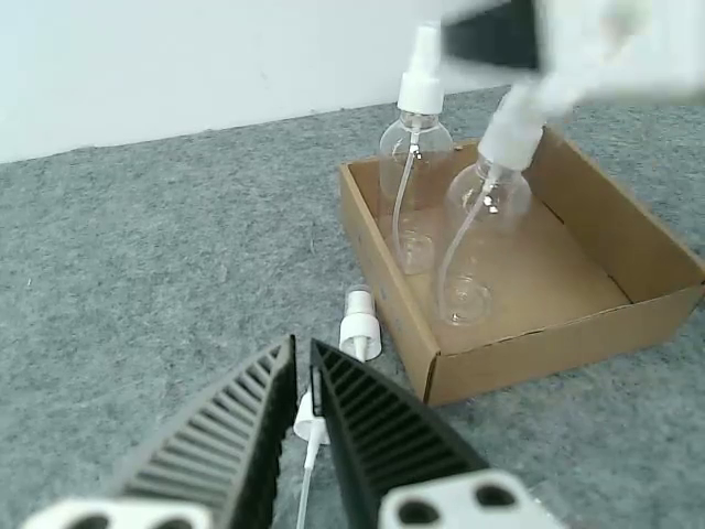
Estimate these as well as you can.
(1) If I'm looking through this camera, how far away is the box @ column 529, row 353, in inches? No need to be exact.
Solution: 11 in
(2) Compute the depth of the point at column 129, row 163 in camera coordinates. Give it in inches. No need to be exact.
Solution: 19 in
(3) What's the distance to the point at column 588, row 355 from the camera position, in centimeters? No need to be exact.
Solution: 30 cm
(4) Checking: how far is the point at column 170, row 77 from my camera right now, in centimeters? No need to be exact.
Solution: 53 cm
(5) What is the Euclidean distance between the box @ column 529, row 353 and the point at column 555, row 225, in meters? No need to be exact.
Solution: 0.19 m
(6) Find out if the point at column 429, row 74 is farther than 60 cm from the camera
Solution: No
